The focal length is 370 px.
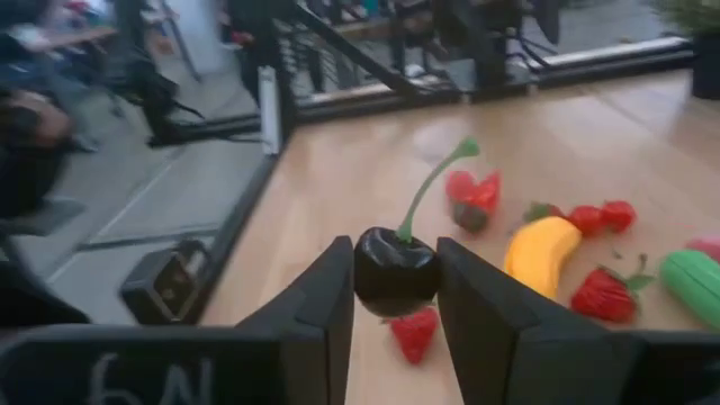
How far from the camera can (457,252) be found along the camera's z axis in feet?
0.302

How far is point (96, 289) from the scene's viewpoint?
1.732m

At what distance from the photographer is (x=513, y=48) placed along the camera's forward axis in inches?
23.94

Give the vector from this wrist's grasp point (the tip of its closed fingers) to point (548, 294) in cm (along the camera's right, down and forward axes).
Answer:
(11.5, 4.3, 13.2)

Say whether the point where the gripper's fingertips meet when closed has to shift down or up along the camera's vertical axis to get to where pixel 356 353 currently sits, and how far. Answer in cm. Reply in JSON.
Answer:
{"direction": "down", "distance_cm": 8.7}

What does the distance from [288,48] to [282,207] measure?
0.321 m

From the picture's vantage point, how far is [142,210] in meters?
2.379

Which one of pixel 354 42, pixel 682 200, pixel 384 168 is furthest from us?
pixel 354 42

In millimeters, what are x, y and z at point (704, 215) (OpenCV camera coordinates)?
(290, 12, 303)

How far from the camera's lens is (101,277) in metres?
1.819

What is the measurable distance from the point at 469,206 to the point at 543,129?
24.8 cm

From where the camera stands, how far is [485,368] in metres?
0.071

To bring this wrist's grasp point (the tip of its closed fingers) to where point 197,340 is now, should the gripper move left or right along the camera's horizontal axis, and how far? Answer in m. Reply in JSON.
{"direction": "left", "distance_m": 0.026}

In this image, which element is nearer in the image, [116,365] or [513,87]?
[116,365]

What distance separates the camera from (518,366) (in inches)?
2.36

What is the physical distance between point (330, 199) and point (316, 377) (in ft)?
1.268

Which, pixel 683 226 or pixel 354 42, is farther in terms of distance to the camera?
pixel 354 42

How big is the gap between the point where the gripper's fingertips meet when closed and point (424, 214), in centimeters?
27.5

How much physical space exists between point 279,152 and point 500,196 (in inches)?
13.88

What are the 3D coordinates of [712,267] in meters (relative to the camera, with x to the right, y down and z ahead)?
(0.221, 0.041, 0.226)

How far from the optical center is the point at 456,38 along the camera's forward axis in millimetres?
332

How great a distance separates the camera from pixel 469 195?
34.0cm

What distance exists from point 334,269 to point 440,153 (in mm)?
427

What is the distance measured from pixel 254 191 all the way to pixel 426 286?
0.423 m

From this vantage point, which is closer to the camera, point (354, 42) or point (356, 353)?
point (356, 353)

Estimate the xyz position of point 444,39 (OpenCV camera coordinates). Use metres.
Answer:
(0.081, -0.151, 0.341)

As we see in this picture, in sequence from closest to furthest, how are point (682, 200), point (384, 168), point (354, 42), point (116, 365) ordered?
point (116, 365), point (682, 200), point (384, 168), point (354, 42)
